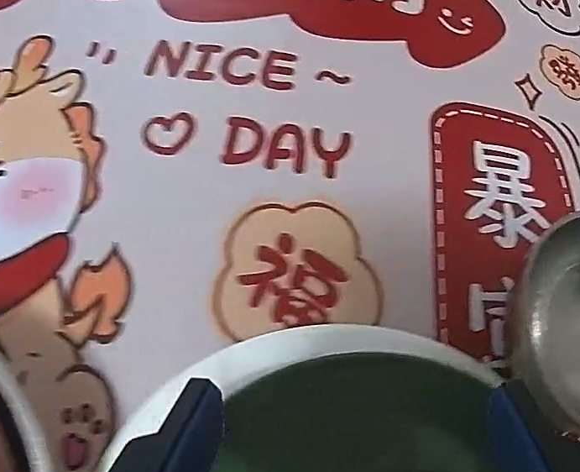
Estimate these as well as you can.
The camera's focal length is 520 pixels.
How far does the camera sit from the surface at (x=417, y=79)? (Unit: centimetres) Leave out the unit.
31.8
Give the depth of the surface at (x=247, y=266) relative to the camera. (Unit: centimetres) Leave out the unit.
25.3
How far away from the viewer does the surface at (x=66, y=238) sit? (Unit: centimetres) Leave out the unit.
25.2
